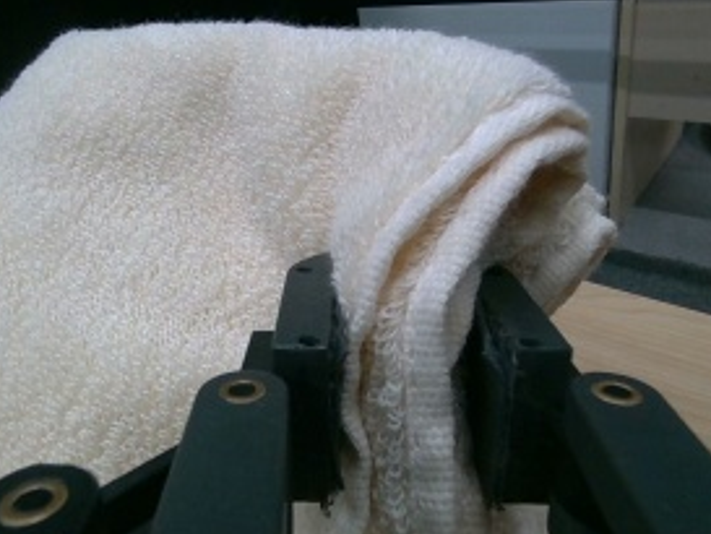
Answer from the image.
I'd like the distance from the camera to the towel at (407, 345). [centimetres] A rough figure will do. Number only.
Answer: 7
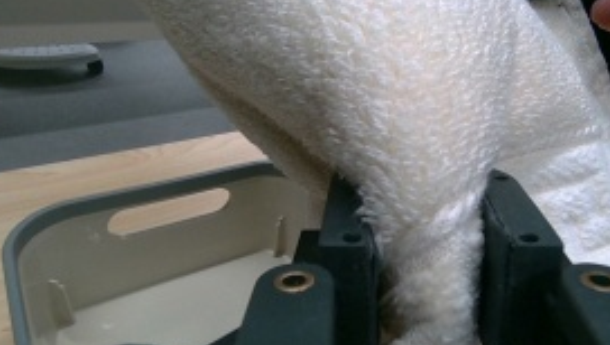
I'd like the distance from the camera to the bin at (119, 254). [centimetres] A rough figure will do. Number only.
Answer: 35
